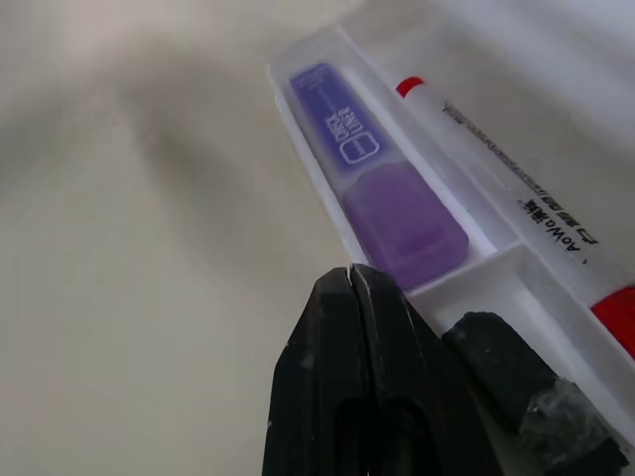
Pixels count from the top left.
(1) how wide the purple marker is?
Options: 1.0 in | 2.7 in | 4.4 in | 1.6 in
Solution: 1.0 in
